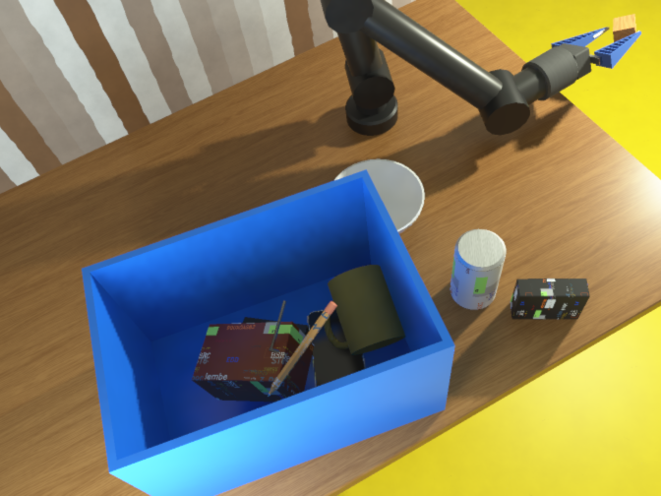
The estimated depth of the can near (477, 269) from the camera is 81 cm.
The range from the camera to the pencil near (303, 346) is 71 cm.
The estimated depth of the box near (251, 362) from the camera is 75 cm.
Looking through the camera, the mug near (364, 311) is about 82 cm away.
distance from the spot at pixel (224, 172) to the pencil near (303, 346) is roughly 49 cm
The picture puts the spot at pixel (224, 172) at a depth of 110 cm.
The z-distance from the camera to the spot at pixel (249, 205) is 106 cm.
